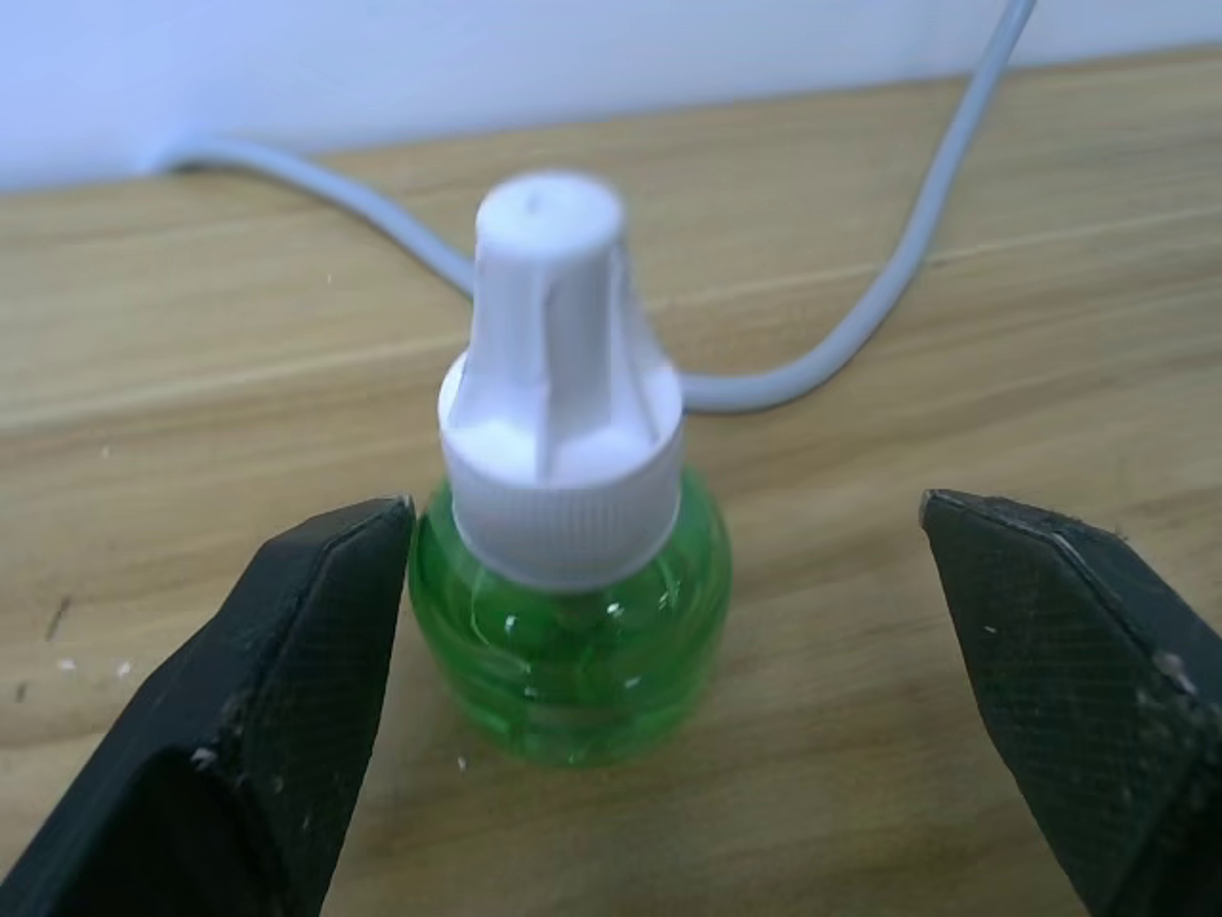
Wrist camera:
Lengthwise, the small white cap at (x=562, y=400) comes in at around 4.3 centimeters.
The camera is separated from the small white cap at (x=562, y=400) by 7.1 centimeters.
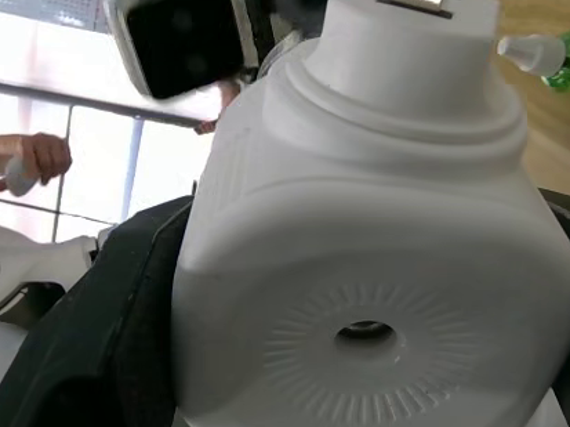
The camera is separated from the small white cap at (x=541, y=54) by 37.4 centimeters.
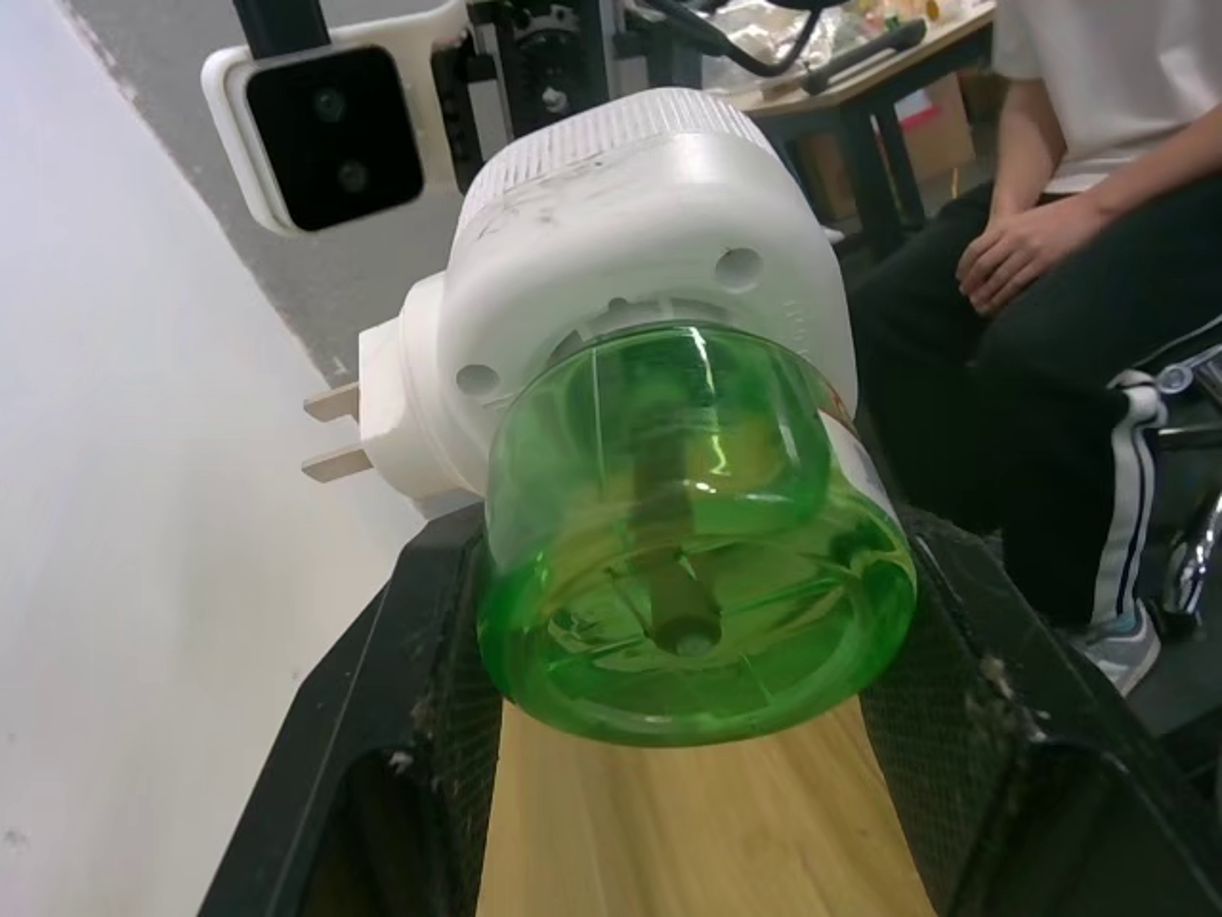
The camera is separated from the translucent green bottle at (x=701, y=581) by 6.6 centimeters.
